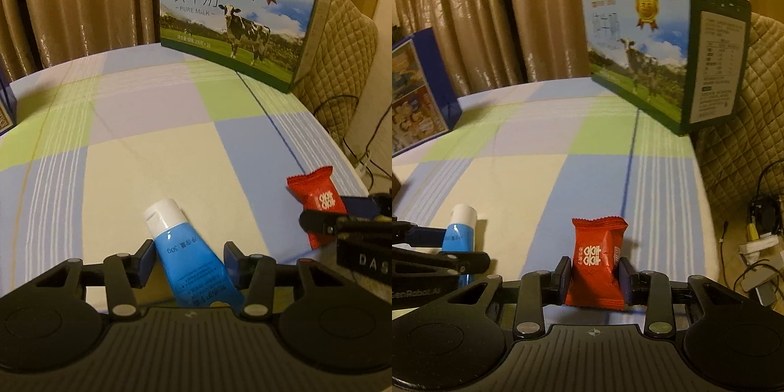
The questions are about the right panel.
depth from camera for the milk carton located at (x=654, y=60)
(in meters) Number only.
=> 0.245
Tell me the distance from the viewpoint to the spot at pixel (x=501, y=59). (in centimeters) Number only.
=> 123.3
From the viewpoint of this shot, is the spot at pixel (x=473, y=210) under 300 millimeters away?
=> Yep.
